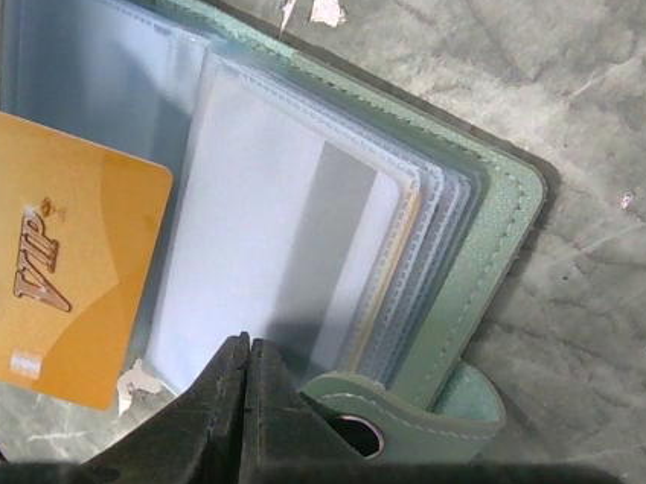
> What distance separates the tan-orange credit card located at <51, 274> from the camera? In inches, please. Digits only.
6.4
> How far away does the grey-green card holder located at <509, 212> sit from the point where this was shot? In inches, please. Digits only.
4.7
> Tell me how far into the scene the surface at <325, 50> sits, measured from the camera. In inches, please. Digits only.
5.4
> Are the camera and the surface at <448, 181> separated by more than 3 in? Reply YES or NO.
YES
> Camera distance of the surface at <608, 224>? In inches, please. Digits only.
4.4
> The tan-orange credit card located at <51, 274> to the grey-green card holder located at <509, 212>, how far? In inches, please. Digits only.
4.4
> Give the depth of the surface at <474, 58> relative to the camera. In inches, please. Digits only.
4.7
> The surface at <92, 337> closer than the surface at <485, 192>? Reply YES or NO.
NO
